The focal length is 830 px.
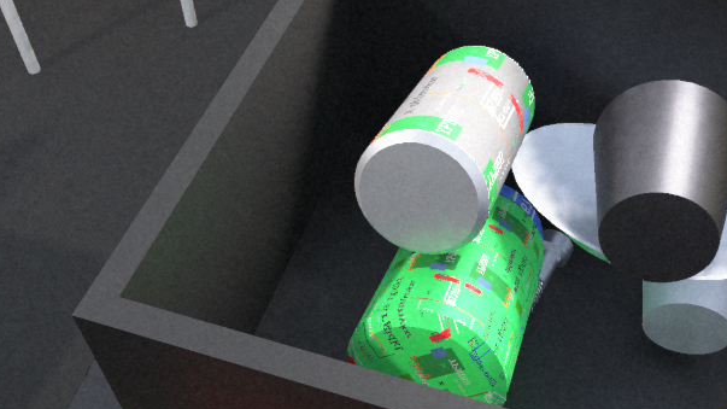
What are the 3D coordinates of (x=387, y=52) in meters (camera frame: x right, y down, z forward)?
(0.016, -0.102, 0.557)

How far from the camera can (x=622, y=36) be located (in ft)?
1.600

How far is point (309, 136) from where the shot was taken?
1.729ft

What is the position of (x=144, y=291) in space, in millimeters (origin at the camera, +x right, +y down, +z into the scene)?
(-94, 37, 355)

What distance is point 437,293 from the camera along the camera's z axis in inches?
15.55

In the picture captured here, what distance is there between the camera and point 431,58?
549mm

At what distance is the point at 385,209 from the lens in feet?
1.286

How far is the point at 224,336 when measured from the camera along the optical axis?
0.322 meters

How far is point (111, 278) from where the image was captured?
0.340 m

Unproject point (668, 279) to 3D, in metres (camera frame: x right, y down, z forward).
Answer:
(0.145, 0.035, 0.387)

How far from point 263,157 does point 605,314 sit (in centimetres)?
23.9

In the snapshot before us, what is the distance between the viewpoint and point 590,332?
512 millimetres

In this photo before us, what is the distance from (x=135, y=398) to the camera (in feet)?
1.235
